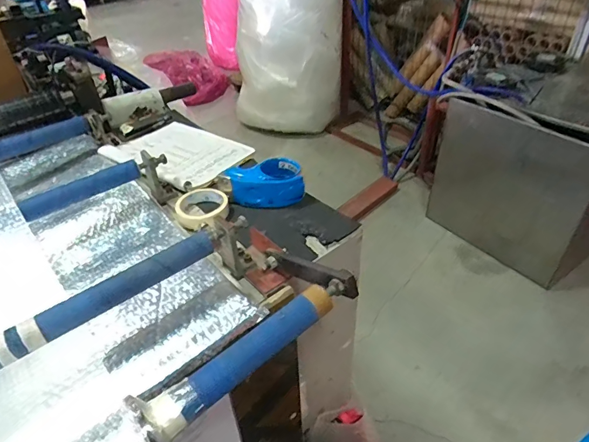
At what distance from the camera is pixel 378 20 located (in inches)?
103.37

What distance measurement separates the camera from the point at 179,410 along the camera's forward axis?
38.9 centimetres

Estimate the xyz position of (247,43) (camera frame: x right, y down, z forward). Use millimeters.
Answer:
(-273, -1029, 2392)

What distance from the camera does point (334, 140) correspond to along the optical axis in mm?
2496

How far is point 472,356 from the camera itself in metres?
1.288

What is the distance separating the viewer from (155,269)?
1.746 feet

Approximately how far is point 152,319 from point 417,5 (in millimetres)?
2279

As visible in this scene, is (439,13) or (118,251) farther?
(439,13)

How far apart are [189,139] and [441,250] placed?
1123 mm

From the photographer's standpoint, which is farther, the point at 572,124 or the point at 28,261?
the point at 572,124

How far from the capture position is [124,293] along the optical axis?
1.706ft

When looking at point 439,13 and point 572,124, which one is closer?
point 572,124

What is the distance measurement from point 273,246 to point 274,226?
0.118 meters

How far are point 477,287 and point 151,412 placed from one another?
1501 mm

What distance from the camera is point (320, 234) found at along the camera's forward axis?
2.341ft

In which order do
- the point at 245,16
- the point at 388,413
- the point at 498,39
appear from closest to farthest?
the point at 388,413, the point at 498,39, the point at 245,16

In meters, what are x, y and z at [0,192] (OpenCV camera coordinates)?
(-0.487, -0.047, 0.684)

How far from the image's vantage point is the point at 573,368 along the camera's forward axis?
1.314 meters

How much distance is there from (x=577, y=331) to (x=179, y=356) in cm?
148.6

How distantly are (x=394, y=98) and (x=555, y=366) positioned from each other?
180.6 cm

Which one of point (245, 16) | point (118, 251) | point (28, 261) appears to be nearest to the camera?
point (28, 261)

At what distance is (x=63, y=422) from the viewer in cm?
48.4

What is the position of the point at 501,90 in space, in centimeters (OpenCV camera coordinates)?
(74.8, -47.1, 149.4)
